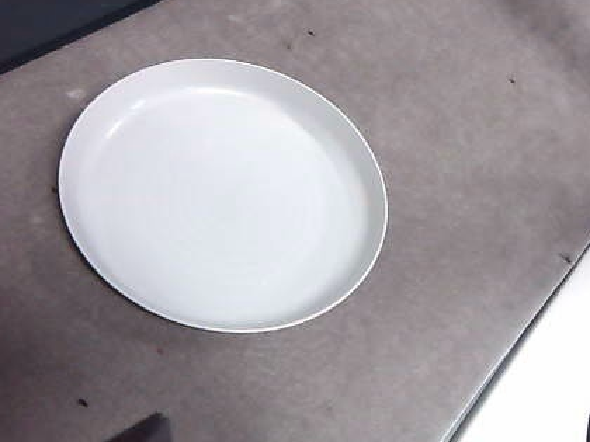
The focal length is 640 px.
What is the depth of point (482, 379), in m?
0.392
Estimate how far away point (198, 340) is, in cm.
34.7
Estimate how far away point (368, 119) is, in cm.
45.6
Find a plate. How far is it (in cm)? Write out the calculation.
Pixel: (222, 195)
Endpoints: (59, 195), (385, 195)
Size in pixels = 385 − 59 = 326 px
Physical size ≈ 18.7 cm
Depth = focal length × physical size / size in pixels = 640 × 18.7 / 326 = 36.7 cm
